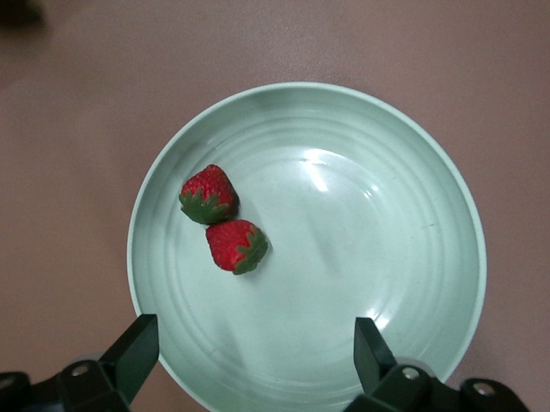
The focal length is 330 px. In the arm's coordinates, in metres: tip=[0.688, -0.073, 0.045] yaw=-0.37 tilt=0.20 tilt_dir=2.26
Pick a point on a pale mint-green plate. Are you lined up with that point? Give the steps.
Pale mint-green plate: pixel (363, 208)
Where the gripper would land: (273, 310)
Error right in the image ≈ 0.055 m
Error up in the image ≈ 0.062 m
Image right, in the arm's axes = (cos(yaw), sin(yaw)) = (cos(-0.37), sin(-0.37)) = (0.932, -0.362)
Image up, in the arm's axes = (-sin(yaw), cos(yaw)) = (0.362, 0.932)
Move = error right × image right + error up × image up = 0.055 × (0.932, -0.362) + 0.062 × (0.362, 0.932) = (0.074, 0.038) m
Target = tip + move = (0.688, -0.073) + (0.074, 0.038) = (0.762, -0.035) m
Distance to move = √(0.074² + 0.038²) = 0.083 m
Lined up (within 0.02 m)? 0.083 ≥ 0.02, so no
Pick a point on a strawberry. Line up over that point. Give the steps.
Strawberry: pixel (237, 244)
Where the gripper would land: (273, 310)
Error right in the image ≈ -0.014 m
Error up in the image ≈ 0.044 m
Image right, in the arm's axes = (cos(yaw), sin(yaw)) = (cos(-0.37), sin(-0.37)) = (0.932, -0.362)
Image up, in the arm's axes = (-sin(yaw), cos(yaw)) = (0.362, 0.932)
Move = error right × image right + error up × image up = -0.014 × (0.932, -0.362) + 0.044 × (0.362, 0.932) = (0.003, 0.046) m
Target = tip + move = (0.688, -0.073) + (0.003, 0.046) = (0.691, -0.027) m
Distance to move = √(0.003² + 0.046²) = 0.046 m
Lined up before moving (within 0.02 m)? 0.046 ≥ 0.02, so no
